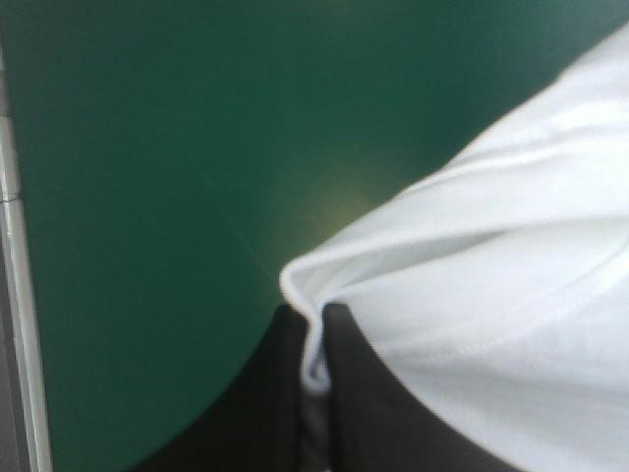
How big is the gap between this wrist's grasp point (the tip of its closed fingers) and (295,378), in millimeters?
35

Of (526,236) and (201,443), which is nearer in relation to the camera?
(201,443)

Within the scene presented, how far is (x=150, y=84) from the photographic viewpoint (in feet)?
0.773

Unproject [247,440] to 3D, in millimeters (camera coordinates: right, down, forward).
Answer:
(-8, 31, 66)

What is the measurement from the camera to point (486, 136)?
167mm

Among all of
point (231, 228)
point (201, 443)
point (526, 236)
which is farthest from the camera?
point (231, 228)

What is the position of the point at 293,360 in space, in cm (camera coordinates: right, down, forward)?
(-0.3, 2.7, 8.9)

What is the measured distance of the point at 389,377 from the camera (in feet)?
0.275

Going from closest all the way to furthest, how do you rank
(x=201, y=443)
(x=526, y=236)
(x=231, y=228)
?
(x=201, y=443), (x=526, y=236), (x=231, y=228)

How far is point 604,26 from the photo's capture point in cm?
15.0

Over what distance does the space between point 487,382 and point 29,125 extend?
0.891ft

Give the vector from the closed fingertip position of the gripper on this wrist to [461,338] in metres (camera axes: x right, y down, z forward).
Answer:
(0.049, 0.011, 0.044)

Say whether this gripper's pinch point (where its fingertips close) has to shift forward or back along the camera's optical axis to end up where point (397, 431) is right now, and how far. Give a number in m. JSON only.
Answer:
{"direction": "back", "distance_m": 0.053}

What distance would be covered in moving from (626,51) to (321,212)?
0.380 feet

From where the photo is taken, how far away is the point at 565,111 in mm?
157

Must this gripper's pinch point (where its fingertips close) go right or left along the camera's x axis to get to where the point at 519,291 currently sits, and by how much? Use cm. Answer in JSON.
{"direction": "right", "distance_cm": 6.8}

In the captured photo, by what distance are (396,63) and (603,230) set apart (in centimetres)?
8.9

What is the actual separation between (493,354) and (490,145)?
0.231 feet

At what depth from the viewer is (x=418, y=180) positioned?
0.592ft

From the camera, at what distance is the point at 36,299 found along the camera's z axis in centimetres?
29.5

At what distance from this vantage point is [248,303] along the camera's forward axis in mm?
223

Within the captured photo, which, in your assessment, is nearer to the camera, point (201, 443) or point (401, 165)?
point (201, 443)

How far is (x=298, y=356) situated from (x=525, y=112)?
0.386 ft

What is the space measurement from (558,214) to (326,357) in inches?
4.03

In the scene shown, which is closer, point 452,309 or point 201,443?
point 201,443

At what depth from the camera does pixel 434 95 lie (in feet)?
0.574

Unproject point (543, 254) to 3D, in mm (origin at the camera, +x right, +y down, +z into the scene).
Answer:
(76, 14, 161)
